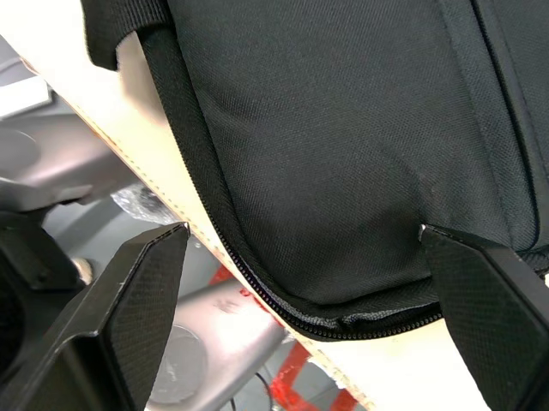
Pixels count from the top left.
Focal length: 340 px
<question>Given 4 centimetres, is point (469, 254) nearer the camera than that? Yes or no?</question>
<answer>no</answer>
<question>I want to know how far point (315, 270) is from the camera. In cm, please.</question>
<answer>10.7</answer>
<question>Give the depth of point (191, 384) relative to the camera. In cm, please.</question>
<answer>26.0</answer>
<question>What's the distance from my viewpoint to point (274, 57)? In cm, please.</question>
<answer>10.9</answer>
